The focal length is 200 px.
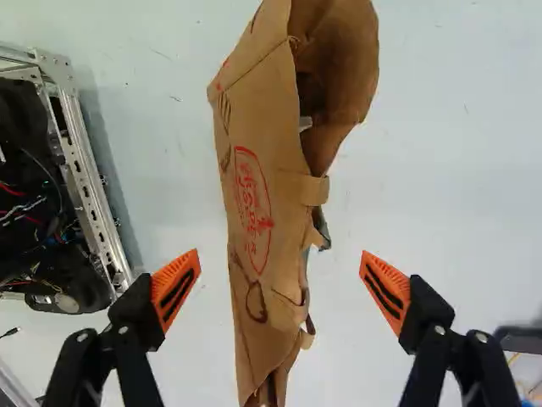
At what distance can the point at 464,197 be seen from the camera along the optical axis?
426mm

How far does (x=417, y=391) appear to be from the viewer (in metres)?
0.079

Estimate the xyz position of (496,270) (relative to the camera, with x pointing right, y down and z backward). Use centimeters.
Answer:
(53.9, 14.5, -48.4)

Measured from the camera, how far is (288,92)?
4.54 inches

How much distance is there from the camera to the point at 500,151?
38.7 cm

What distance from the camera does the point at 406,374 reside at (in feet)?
2.102

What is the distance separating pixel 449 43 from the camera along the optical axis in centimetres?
33.1

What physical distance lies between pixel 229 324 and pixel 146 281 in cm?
56.6

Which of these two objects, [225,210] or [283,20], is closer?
[283,20]

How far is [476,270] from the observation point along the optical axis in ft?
1.602

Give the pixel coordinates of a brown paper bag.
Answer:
(272, 195)

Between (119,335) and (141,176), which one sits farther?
(141,176)

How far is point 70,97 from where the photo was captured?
34.3 cm

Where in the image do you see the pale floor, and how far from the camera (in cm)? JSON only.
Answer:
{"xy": [458, 169], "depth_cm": 40.6}

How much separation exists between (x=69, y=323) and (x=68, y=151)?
1.967 ft

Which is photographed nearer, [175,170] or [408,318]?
[408,318]

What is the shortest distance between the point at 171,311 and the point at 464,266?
0.638 meters

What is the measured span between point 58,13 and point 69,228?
0.420 meters

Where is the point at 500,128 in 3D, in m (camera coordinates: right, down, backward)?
(0.424, -0.158, -0.372)
